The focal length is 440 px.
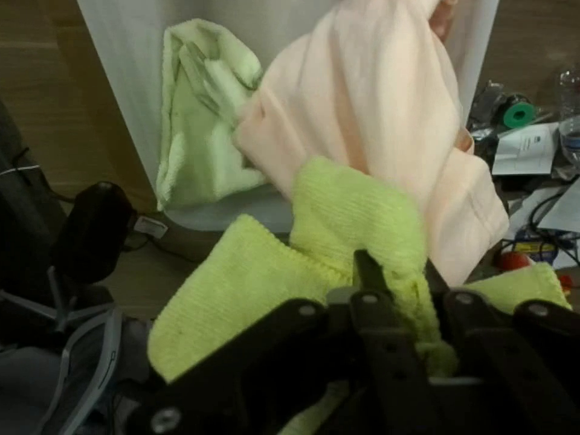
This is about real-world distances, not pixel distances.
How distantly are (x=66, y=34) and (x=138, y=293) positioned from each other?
2.774 ft

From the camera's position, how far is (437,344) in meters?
0.129

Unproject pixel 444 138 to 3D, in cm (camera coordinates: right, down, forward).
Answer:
(6.2, -3.2, 17.6)

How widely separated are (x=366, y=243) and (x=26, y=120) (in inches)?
32.80

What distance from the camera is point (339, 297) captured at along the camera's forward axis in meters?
0.139

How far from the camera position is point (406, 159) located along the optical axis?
0.169 metres

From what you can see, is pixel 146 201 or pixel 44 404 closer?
pixel 146 201

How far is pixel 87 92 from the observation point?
0.452 metres

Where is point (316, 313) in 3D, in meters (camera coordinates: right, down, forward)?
(0.007, 0.026, 0.118)

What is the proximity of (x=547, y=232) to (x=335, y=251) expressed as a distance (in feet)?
3.192

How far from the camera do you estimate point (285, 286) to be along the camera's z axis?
15.9cm

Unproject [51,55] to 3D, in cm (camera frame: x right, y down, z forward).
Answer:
(-37.0, -25.1, 70.9)

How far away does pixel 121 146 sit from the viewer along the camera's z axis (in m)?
0.496

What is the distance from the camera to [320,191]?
16.1 cm

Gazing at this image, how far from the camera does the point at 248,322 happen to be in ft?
0.495

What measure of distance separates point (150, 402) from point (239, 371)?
0.061 feet

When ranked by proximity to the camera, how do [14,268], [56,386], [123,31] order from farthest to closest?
[14,268] > [56,386] > [123,31]

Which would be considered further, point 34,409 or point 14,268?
point 14,268

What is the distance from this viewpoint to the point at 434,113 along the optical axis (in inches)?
6.88

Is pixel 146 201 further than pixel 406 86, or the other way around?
pixel 146 201

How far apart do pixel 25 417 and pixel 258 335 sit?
2.313 m

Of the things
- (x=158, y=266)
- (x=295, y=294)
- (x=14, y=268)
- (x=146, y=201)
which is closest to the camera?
(x=295, y=294)

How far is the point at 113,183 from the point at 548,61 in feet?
2.638
